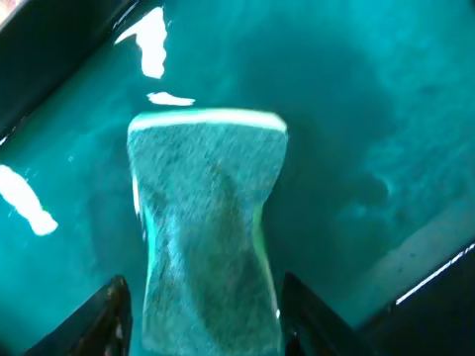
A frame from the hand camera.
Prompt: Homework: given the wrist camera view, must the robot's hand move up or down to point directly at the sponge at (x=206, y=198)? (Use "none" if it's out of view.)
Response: up

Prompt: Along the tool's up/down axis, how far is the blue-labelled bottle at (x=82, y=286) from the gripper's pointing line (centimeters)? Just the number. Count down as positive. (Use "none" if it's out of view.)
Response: none

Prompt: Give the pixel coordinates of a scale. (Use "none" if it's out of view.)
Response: none

